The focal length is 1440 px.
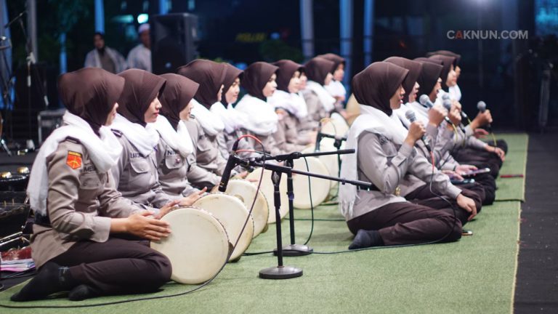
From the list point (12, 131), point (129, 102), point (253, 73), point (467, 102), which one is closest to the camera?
point (129, 102)

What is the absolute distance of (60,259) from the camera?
289 inches

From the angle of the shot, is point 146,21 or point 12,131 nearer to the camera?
point 12,131

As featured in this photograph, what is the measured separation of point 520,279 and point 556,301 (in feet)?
2.37

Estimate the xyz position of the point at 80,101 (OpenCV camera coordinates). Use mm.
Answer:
(-997, -279, 7234)

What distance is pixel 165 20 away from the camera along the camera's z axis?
16.1 meters

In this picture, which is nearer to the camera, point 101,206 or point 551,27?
point 101,206

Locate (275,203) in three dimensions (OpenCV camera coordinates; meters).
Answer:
(-0.02, 0.26, 7.86)

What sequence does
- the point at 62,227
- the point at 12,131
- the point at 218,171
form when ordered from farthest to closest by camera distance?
the point at 12,131 > the point at 218,171 > the point at 62,227

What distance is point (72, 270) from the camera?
7.29 metres

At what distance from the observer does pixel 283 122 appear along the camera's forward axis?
14339mm

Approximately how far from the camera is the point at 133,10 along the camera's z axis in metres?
28.4

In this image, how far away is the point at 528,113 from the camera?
23282 mm

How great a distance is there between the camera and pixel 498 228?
10.2m

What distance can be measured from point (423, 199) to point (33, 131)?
1023 centimetres

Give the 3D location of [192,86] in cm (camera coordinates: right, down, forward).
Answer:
(-58, -48, 968)

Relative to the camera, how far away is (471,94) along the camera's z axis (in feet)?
78.8

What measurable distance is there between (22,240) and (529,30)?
1490 cm

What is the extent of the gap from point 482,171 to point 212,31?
14.4 meters

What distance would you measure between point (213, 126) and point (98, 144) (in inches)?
135

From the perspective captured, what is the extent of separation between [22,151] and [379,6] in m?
11.5

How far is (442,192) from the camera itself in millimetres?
9932

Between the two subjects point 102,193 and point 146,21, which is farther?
point 146,21
